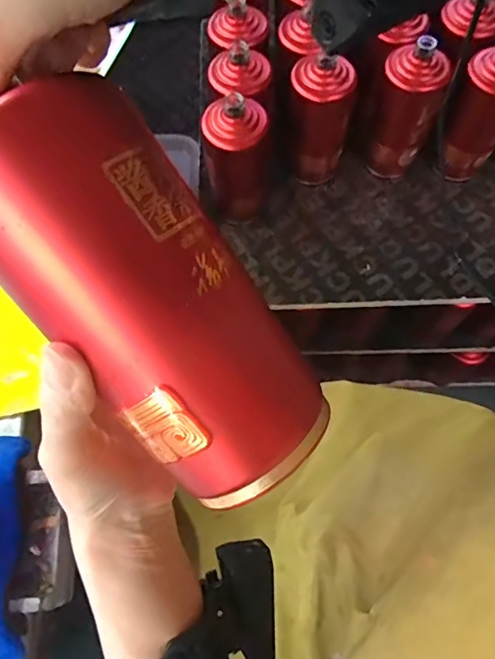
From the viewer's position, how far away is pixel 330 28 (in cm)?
21.3

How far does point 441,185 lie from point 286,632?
65.3cm

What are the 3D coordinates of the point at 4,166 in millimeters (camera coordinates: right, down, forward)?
(-84, -56, 164)

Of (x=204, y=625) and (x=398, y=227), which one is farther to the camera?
(x=398, y=227)

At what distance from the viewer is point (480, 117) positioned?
784 mm

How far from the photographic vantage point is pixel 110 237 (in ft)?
0.574

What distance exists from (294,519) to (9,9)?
1.417 ft

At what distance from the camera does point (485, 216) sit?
73.0cm

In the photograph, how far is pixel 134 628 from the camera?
232 mm

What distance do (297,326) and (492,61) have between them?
0.485 metres

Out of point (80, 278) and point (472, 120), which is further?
point (472, 120)

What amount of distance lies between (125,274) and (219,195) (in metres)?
0.538

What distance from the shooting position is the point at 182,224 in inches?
6.80

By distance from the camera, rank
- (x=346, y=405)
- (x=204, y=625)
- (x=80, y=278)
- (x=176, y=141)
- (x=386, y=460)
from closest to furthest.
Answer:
(x=80, y=278) → (x=204, y=625) → (x=386, y=460) → (x=346, y=405) → (x=176, y=141)

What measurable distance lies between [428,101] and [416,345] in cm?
42.0

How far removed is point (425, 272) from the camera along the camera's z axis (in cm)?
69.5

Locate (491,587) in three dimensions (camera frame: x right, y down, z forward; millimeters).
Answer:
(94, 100, 180)

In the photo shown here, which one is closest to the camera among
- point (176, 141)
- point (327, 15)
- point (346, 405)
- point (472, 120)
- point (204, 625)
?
point (327, 15)

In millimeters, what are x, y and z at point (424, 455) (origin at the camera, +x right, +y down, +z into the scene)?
(137, 98, 365)

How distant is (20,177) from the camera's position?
16.6 cm

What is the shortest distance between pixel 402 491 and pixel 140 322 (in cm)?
26.6

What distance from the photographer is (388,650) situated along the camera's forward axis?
0.218 meters
